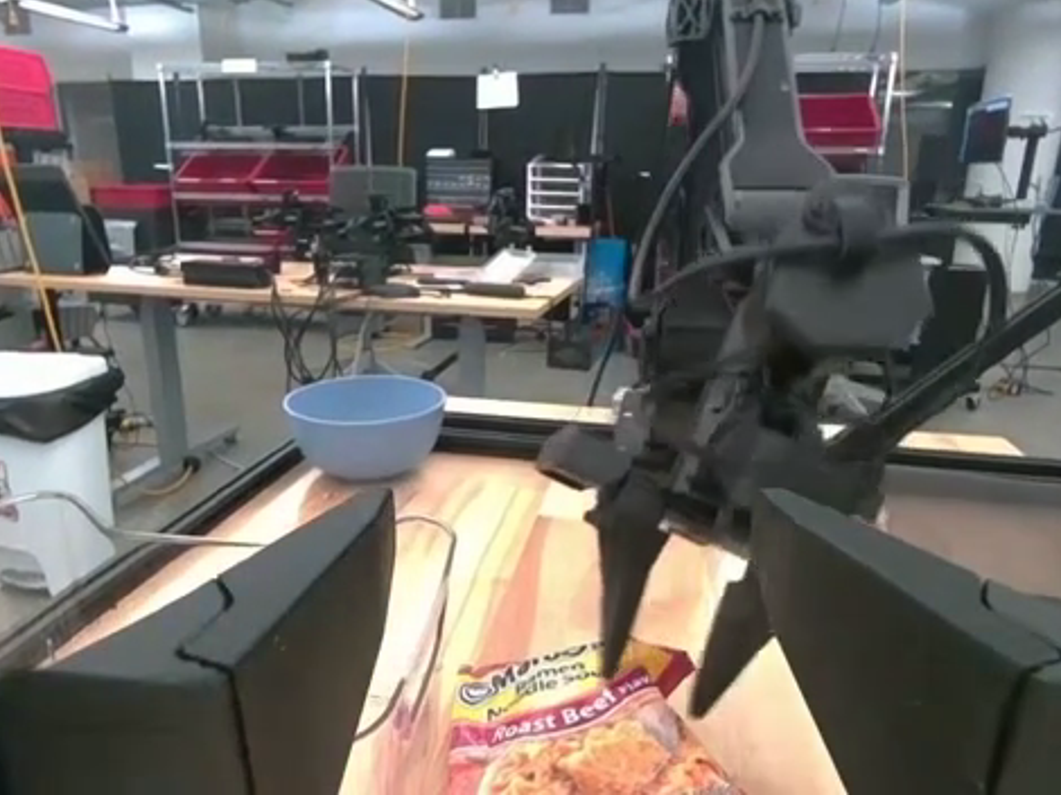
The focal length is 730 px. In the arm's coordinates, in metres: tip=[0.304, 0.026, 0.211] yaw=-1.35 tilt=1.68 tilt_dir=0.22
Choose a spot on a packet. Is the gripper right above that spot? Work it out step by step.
Packet: at (574, 728)
Spot straight below the gripper: below the image
Error right in the image ≈ 0.023 m
Error up in the image ≈ 0.170 m
Image right, in the arm's axes = (cos(yaw), sin(yaw)) = (cos(-1.35), sin(-1.35)) = (0.219, -0.976)
Image up, in the arm's axes = (-sin(yaw), cos(yaw)) = (0.976, 0.219)
Move = error right * image right + error up * image up = 0.023 * (0.219, -0.976) + 0.170 * (0.976, 0.219) = (0.171, 0.015) m
Goal = tip + move = (0.304, 0.026) + (0.171, 0.015) = (0.475, 0.041) m
Length of the move = sqrt(0.171^2 + 0.015^2) = 0.172 m
Lined up (within 0.02 m)? 0.172 >= 0.02, so no
